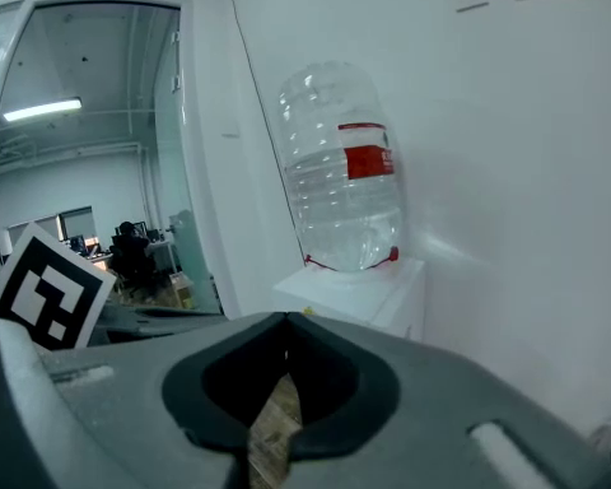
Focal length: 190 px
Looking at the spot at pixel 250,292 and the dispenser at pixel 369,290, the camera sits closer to the dispenser at pixel 369,290.
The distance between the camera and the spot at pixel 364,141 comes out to 0.31 meters.
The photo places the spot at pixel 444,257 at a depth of 0.45 meters.
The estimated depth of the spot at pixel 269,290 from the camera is 1.03 meters.
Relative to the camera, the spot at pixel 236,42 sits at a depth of 0.65 meters.
